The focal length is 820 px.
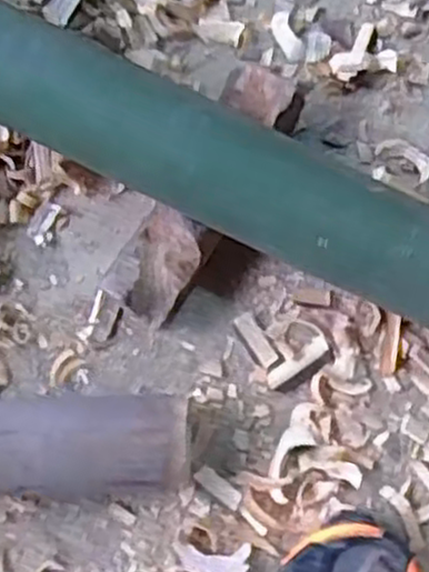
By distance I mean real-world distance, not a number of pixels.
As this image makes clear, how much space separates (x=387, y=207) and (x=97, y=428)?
198mm

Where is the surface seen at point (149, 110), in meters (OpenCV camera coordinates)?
(-0.034, -0.093, 0.427)

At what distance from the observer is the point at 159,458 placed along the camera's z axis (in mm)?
461

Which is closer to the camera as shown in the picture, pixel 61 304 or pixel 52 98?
pixel 52 98

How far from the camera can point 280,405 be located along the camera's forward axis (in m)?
0.506

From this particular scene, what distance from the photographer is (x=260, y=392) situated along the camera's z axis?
0.507 meters

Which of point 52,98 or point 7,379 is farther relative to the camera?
point 7,379

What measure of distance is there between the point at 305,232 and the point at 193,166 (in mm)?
69

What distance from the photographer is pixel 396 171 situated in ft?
1.654

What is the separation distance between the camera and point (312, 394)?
0.502 meters

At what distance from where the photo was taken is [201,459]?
1.668ft

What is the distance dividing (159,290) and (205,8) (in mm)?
191

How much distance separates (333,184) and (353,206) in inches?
0.60

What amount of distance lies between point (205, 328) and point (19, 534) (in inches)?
6.30

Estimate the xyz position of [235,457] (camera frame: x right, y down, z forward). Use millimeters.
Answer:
(13, 100, 508)

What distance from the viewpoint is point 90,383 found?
52.0cm

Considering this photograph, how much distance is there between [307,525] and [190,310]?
0.142 metres

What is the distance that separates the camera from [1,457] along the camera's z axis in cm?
46.1

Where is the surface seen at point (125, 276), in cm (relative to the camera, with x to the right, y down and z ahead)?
(-5.1, -0.7, 48.1)

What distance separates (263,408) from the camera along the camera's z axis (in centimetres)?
50.7
